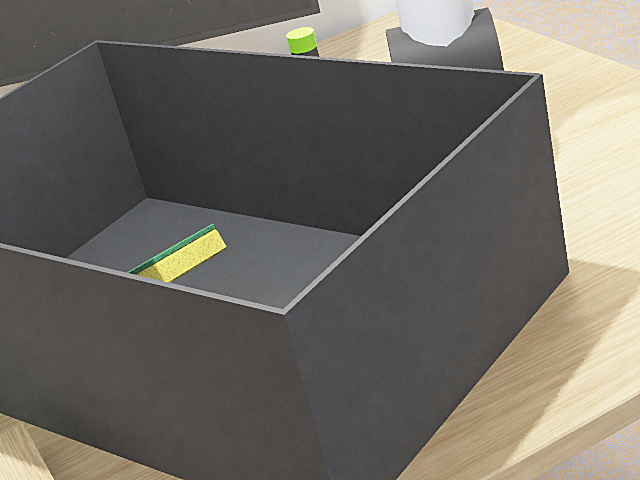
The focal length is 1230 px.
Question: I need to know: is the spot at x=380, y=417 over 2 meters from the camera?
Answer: no

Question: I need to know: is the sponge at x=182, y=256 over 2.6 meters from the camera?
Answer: no

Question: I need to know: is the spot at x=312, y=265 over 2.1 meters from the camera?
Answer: no

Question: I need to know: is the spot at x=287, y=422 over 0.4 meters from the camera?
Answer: yes

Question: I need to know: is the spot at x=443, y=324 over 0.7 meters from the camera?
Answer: yes

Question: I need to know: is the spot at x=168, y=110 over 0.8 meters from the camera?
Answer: yes

